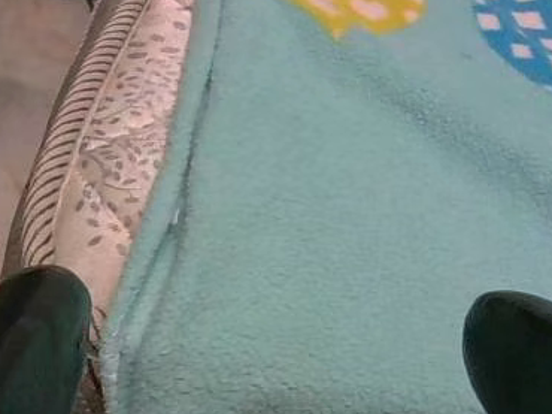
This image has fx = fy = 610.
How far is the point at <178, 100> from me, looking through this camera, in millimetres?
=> 208 mm
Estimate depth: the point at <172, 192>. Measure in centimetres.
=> 18.0 cm
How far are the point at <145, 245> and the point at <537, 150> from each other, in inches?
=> 6.4 in
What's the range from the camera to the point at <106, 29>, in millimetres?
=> 251 mm
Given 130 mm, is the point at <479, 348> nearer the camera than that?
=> yes
